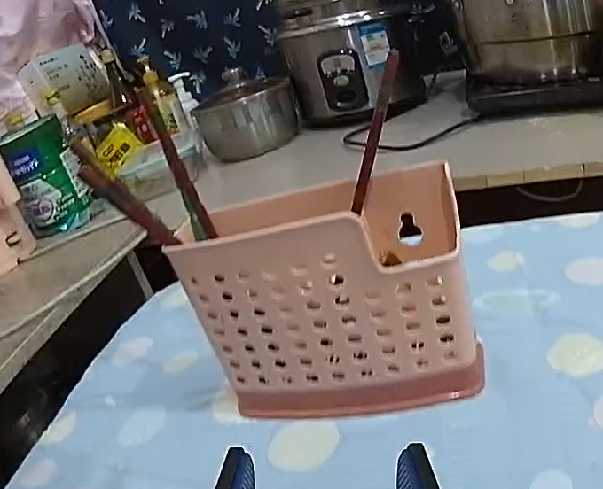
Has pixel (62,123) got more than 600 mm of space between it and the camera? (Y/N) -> Y.
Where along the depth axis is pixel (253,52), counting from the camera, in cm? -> I'd estimate 123.2 cm.
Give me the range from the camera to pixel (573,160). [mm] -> Roughly 570 mm from the viewpoint.
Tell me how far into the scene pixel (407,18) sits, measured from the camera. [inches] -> 35.7 in from the camera.
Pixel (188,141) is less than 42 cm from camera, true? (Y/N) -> N.
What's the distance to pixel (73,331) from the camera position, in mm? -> Roughly 714 mm.
